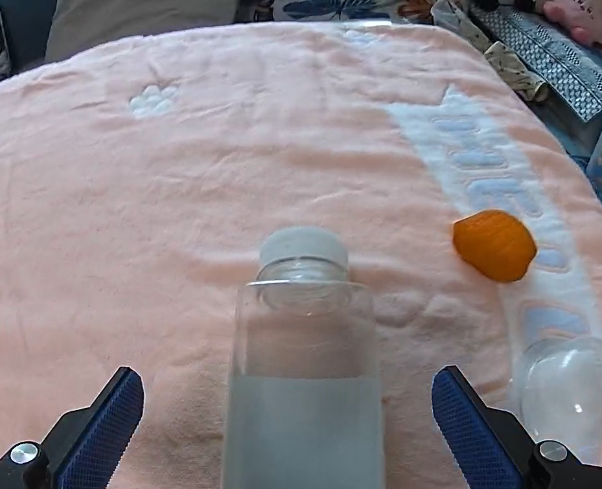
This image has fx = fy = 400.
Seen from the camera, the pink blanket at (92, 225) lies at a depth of 20.9 centimeters.
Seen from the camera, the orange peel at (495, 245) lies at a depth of 18.8 centimeters.
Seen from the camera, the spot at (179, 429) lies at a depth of 14.7 centimeters.
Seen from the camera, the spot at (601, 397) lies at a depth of 15.7 centimeters.
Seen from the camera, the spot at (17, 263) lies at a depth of 19.1 centimeters.
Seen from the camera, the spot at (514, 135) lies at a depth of 27.9 centimeters.
